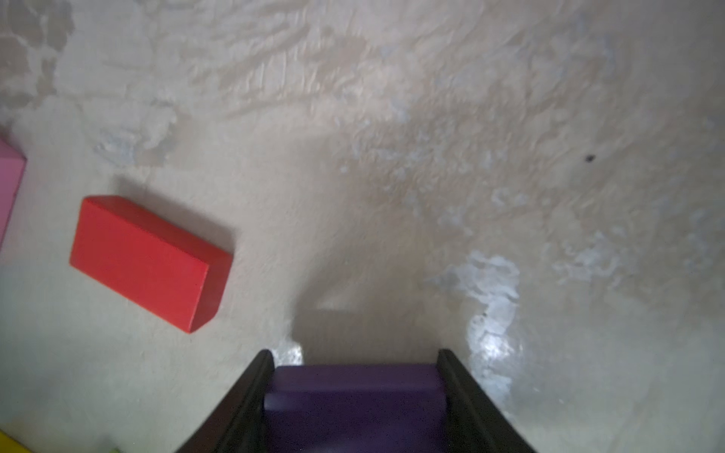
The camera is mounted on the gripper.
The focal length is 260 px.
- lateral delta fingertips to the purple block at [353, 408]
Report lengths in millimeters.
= 2 to the left
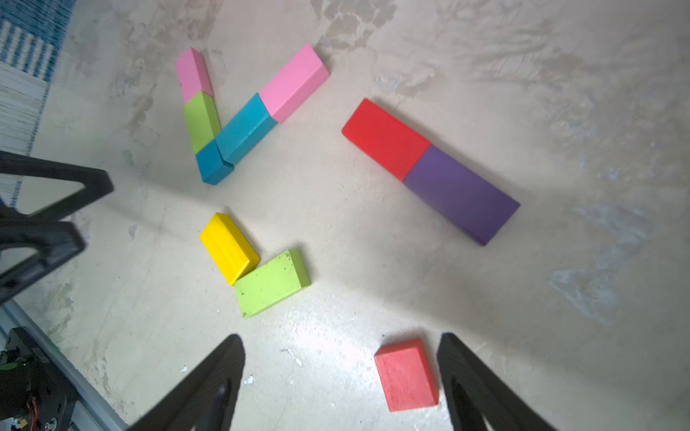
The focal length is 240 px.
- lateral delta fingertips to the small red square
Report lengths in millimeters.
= 39 to the right
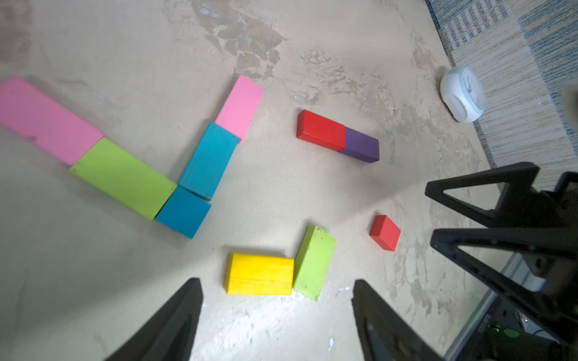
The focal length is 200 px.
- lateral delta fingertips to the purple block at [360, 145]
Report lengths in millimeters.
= 103 to the right
